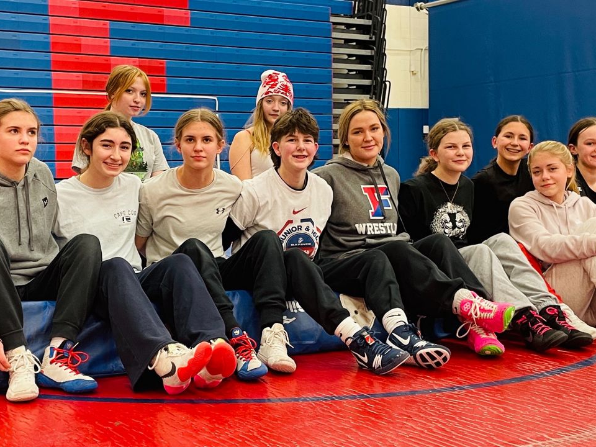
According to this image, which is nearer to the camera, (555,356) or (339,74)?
(555,356)

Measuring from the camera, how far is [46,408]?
1964 mm

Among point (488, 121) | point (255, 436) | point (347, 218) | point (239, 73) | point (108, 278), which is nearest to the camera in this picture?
point (255, 436)

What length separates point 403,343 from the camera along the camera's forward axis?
2.36 metres

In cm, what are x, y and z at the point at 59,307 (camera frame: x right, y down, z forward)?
(-67, 24, 218)

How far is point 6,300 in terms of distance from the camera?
2.07 metres

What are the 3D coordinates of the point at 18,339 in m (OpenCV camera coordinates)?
(-0.74, 0.31, 2.07)

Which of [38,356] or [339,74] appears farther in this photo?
[339,74]

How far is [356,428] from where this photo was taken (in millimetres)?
1790

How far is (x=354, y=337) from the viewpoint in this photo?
2312 mm

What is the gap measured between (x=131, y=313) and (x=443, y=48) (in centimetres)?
957

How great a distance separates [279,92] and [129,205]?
127 cm

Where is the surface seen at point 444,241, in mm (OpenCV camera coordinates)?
(512, 62, 2675)

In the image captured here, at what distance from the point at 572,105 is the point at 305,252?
747cm

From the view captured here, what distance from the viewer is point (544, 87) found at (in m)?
9.46

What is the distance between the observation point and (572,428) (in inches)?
69.2

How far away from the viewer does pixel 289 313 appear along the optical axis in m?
2.59

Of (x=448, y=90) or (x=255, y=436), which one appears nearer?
(x=255, y=436)

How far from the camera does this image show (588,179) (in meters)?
3.19

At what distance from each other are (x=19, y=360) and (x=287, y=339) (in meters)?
0.82

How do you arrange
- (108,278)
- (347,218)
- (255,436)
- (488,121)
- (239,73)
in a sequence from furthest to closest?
(488,121), (239,73), (347,218), (108,278), (255,436)

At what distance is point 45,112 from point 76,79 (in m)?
0.47

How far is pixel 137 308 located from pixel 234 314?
442 mm
